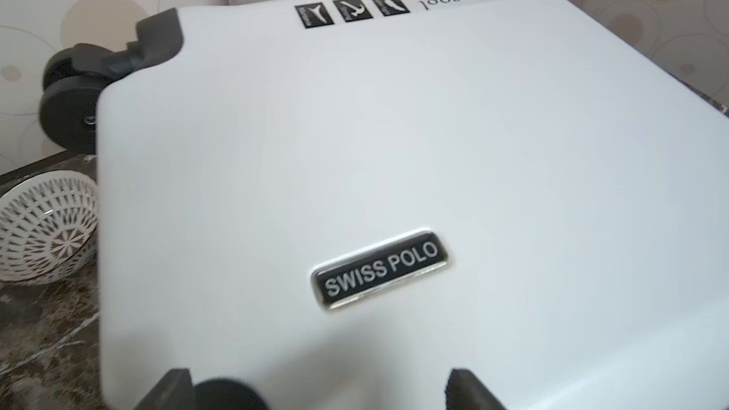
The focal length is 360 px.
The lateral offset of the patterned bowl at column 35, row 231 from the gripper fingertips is twenty-nine centimetres to the left.
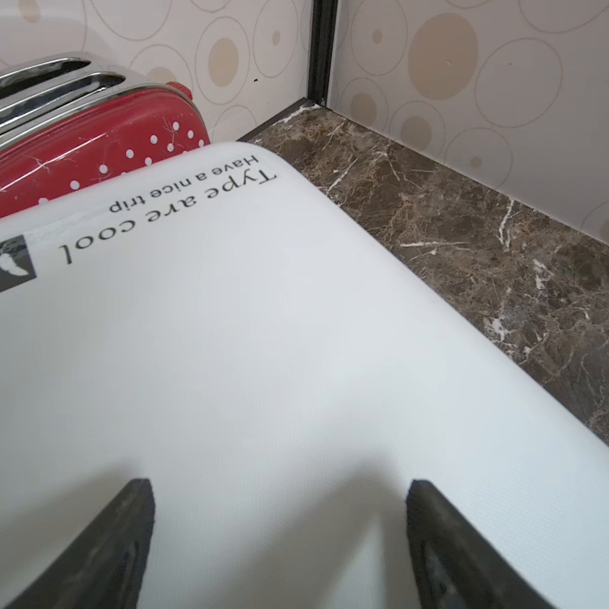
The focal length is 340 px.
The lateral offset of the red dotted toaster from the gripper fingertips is sixteen centimetres to the left.
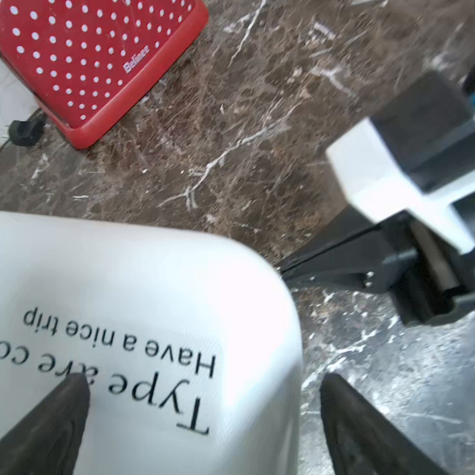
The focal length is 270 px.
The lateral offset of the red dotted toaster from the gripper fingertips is fourteen centimetres to the left.
